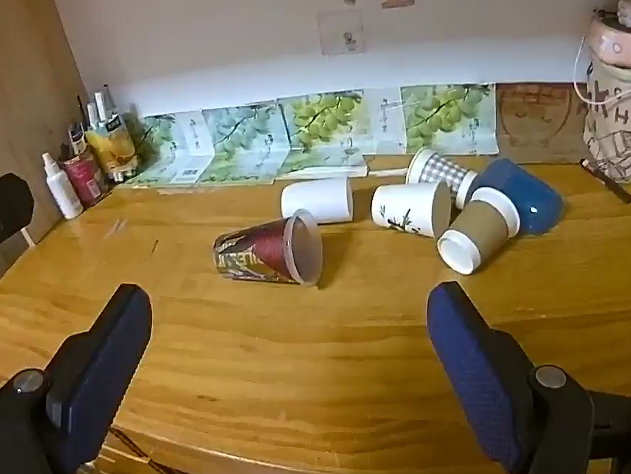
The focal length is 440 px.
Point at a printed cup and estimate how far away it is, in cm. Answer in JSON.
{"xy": [286, 248], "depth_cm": 45.8}
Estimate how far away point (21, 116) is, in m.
0.678
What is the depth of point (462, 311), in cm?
9.6
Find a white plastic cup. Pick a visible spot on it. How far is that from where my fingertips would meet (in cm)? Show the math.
Where the fingertips would meet: pixel (295, 293), depth ≈ 12.9 cm
White plastic cup: pixel (325, 201), depth ≈ 55.9 cm
Ahead = object depth - fingertip depth = 55.9 - 12.9 = 43.0 cm
Right of the fingertips ≈ 4.3 cm
Down from the fingertips ≈ 0.0 cm
Straight-line distance = √(ahead² + right² + down²) = √(43.0² + 4.3² + 0.0²) = 43.2 cm
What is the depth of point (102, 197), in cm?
79.6
